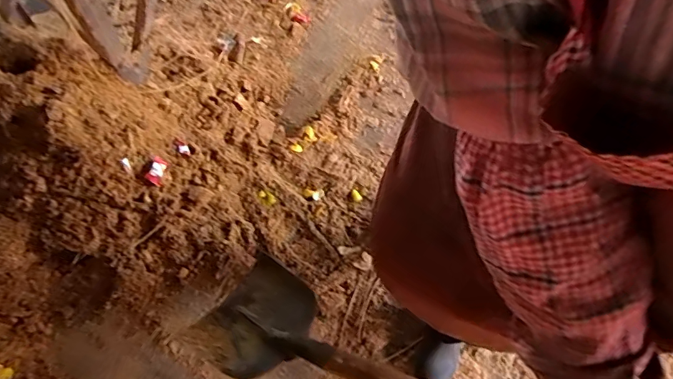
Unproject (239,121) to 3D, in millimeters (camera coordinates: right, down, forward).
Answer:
(-288, -201, 1374)

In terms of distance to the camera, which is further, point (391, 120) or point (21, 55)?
point (391, 120)

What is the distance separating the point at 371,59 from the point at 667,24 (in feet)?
4.887

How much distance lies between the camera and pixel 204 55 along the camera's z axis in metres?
1.533

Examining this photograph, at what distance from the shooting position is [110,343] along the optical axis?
3.692 feet

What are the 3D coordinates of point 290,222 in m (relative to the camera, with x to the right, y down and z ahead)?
(-0.128, 0.092, 1.279)

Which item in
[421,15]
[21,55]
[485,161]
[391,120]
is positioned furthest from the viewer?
[391,120]

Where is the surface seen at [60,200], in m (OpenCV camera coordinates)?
(-0.688, 0.027, 1.132)

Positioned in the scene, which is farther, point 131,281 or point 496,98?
point 131,281

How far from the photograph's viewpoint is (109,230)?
117.6cm

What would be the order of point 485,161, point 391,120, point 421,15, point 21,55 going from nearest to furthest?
point 421,15 → point 485,161 → point 21,55 → point 391,120

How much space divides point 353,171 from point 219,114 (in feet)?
1.397

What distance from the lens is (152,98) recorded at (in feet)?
4.289

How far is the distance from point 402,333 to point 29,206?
38.98 inches

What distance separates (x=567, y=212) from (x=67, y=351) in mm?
1210

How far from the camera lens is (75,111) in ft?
3.737

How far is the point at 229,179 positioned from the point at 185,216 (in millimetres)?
158

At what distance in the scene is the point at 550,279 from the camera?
1.077 ft

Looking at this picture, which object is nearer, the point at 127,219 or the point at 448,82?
the point at 448,82

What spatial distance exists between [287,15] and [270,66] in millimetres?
258

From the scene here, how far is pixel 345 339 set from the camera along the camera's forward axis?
113.8cm

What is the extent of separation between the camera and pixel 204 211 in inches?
48.79

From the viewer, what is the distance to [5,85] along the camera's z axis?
110.4cm
